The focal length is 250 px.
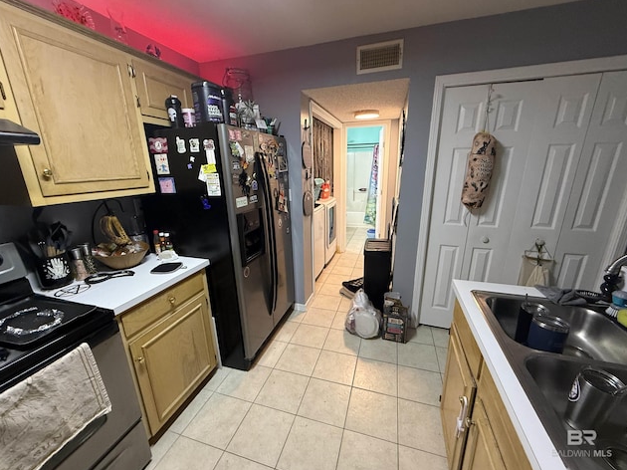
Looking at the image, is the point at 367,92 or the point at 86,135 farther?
the point at 367,92

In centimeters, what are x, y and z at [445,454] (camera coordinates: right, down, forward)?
(70, 117, 134)

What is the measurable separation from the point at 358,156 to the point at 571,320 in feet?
17.7

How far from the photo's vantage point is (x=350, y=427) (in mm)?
1489

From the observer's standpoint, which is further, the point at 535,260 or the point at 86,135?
the point at 535,260

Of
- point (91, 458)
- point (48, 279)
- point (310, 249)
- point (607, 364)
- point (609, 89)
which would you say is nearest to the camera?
point (607, 364)

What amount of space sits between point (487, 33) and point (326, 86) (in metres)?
1.11

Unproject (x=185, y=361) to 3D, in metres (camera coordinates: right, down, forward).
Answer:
(-0.79, 0.78, 1.56)

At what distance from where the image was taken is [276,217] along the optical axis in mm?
2120

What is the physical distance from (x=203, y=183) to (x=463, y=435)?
1.81 m

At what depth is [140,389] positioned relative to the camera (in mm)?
1286

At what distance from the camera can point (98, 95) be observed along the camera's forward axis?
1324 millimetres

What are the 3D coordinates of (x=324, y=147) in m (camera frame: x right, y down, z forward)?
(0.16, -1.20, 3.47)

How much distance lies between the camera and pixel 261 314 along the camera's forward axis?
6.54 ft

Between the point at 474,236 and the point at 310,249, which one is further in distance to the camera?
the point at 310,249

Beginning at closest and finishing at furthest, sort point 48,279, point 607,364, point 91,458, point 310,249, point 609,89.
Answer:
point 607,364 → point 91,458 → point 48,279 → point 609,89 → point 310,249

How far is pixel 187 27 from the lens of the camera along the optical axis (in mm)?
1727

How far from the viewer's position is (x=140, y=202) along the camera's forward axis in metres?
1.83

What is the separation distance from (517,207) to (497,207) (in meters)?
0.13

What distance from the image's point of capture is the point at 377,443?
1.40 metres

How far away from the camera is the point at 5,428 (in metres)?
0.77

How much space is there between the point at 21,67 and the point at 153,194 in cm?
80

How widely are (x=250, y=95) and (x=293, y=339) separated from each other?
218cm
